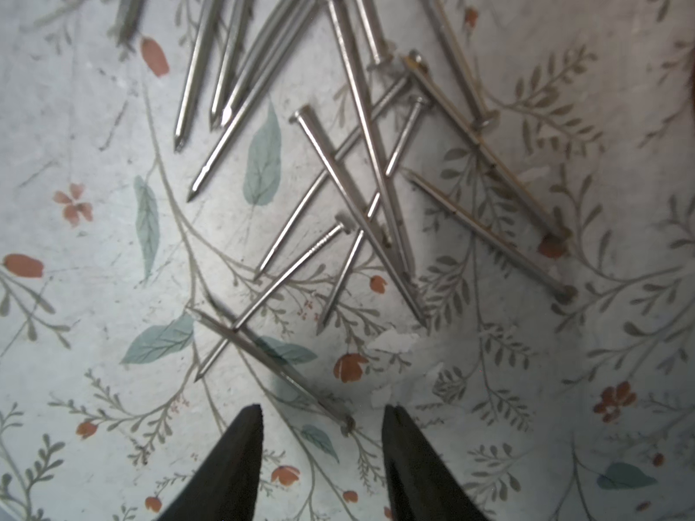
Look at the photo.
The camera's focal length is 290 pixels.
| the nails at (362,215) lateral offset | 0.010m right |
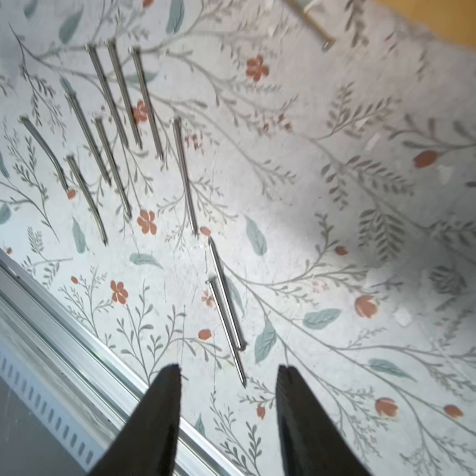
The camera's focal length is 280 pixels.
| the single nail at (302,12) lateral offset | 0.038m right |
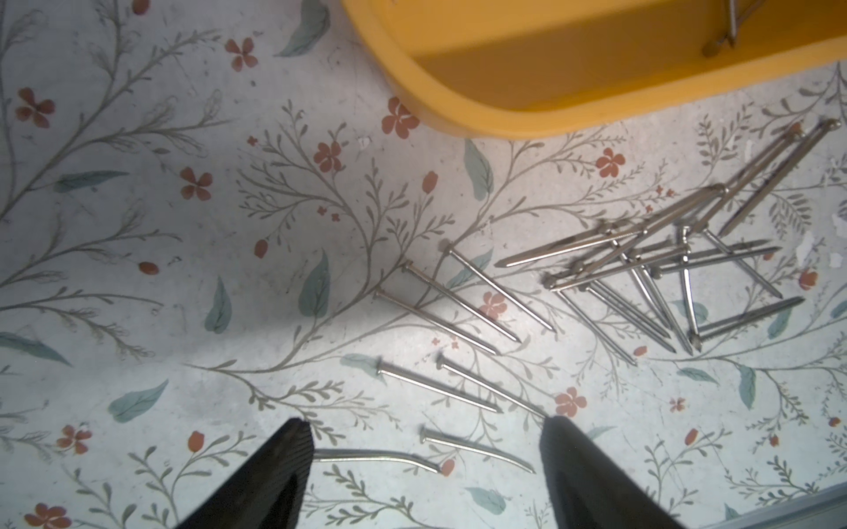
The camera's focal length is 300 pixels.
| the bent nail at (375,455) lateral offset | 0.026m left |
